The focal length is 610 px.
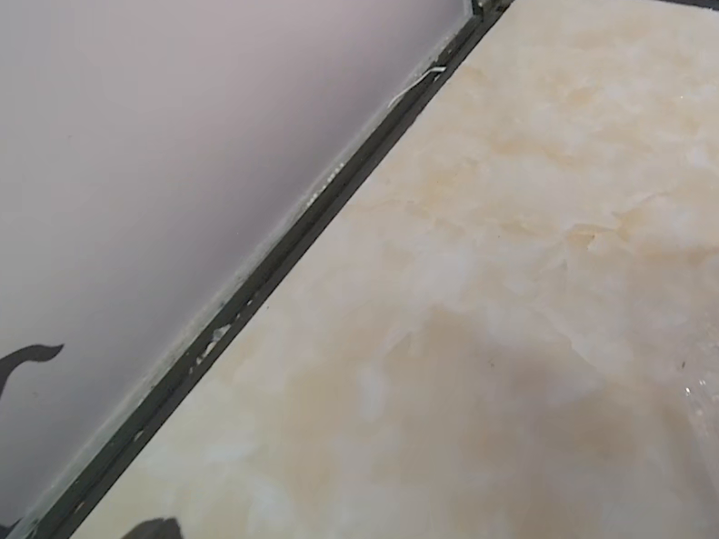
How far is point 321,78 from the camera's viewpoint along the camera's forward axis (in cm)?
39.5

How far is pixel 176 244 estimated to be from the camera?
14.05 inches

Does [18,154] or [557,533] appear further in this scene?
[18,154]

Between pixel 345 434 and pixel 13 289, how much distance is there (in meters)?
0.159

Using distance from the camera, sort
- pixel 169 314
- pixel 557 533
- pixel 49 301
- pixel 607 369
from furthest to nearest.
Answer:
pixel 169 314
pixel 49 301
pixel 607 369
pixel 557 533

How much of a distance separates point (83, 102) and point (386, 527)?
0.216m

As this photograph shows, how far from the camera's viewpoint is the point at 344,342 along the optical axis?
298 millimetres

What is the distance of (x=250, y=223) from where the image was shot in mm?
388

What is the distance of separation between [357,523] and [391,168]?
7.23 inches

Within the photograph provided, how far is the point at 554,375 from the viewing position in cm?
25.8

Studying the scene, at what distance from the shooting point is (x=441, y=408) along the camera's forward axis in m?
0.265

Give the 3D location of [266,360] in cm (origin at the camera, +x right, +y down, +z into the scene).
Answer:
(-4.0, 3.8, 30.3)

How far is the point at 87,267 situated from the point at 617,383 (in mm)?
253

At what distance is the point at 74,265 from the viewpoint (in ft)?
1.047

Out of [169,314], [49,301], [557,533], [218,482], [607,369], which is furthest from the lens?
[169,314]

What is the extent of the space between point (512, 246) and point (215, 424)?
15.7cm

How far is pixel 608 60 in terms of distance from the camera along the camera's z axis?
36.4 centimetres

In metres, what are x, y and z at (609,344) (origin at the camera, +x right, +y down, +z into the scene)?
(0.112, 0.031, 0.258)

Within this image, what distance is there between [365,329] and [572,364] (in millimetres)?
98

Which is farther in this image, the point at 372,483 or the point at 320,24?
the point at 320,24

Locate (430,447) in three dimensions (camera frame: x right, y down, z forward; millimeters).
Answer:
(32, 68, 257)

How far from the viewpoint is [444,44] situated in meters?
0.475
